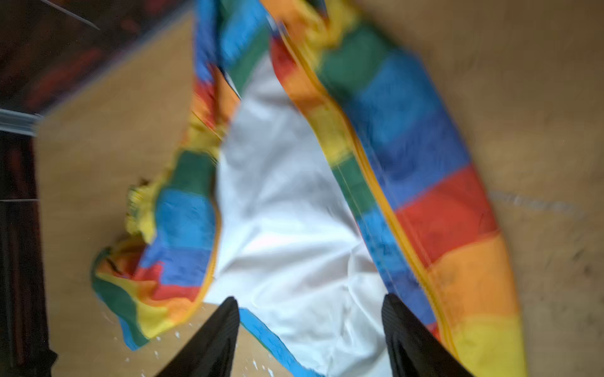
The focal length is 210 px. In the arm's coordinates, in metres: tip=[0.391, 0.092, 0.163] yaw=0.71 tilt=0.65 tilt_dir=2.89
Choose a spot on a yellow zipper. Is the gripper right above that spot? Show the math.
Yellow zipper: pixel (386, 209)
Going straight down, the gripper lands at: (355, 247)
Offset right in the picture ≈ 0.029 m
Offset up in the picture ≈ 0.036 m
Picture right, in the arm's axes = (cos(yaw), sin(yaw)) = (cos(0.71), sin(0.71)) = (0.758, 0.652)
Picture up, in the arm's axes = (-sin(yaw), cos(yaw)) = (-0.652, 0.758)
Move = offset right × picture right + offset up × picture up = 0.029 × (0.758, 0.652) + 0.036 × (-0.652, 0.758) = (-0.001, 0.046) m
Goal = tip + move = (0.391, 0.092) + (-0.001, 0.046) = (0.390, 0.138) m
Distance to move = √((-0.001)² + 0.046²) = 0.046 m
Lined up (within 0.02 m)? 0.046 ≥ 0.02, so no
